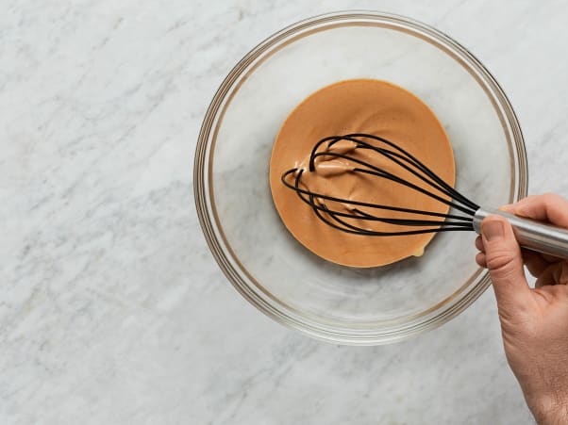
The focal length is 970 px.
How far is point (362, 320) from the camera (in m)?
0.777
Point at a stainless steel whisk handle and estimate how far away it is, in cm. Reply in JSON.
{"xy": [554, 239], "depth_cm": 63.0}
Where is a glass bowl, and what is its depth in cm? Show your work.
Pixel: (257, 215)
Opposite edges: (296, 328), (407, 20)
Apparent span = √((407 - 296)² + (328 - 20)²) = 327 px
Physical span ≈ 26.2 cm
Distance from the camera = focal length × physical span / apparent span = 970 × 26.2 / 327 = 77.7 cm
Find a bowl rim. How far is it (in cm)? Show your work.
Pixel: (208, 188)
Opposite edges: (278, 321), (417, 22)
Apparent span = √((417 - 278)² + (321 - 22)²) = 330 px
Physical span ≈ 26.1 cm
Distance from the camera = focal length × physical span / apparent span = 970 × 26.1 / 330 = 76.7 cm
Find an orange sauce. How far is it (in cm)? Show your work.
Pixel: (343, 183)
Opposite edges: (330, 260), (381, 81)
Apparent span = √((381 - 330)² + (260 - 81)²) = 186 px
Physical span ≈ 14.7 cm
Distance from the camera = focal length × physical span / apparent span = 970 × 14.7 / 186 = 76.7 cm
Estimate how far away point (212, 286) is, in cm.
78.7
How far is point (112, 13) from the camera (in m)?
0.796
